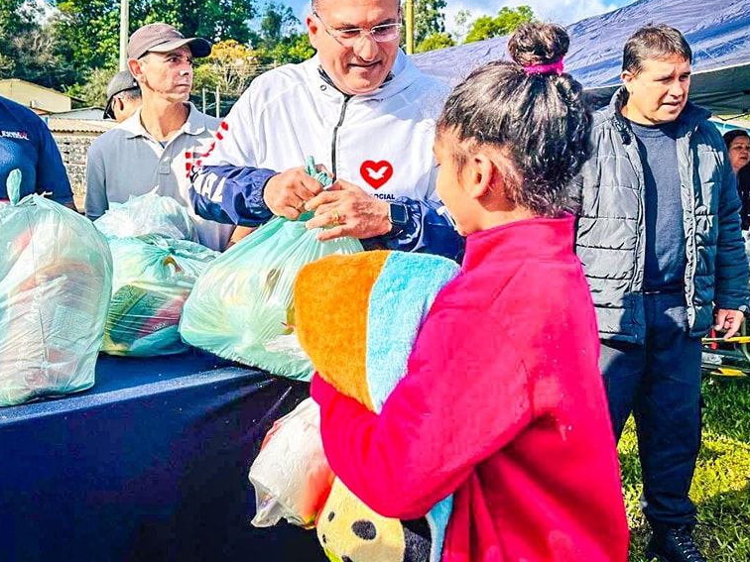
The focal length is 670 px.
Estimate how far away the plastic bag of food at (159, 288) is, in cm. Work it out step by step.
Endpoints: (159, 235), (159, 356)
Physical size ~ 27.6 cm
Size in the image = 356 - 235 = 121 px
Distance from the camera = focal length * physical size / size in the image = 670 * 27.6 / 121 = 152.8 cm
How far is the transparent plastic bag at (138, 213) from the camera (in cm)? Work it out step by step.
Endpoints: (94, 220), (193, 224)
Physical size ~ 27.5 cm
Size in the image = sqrt((193 - 94)**2 + (224 - 220)**2) = 99 px
Distance from the camera = focal length * physical size / size in the image = 670 * 27.5 / 99 = 186.1 cm
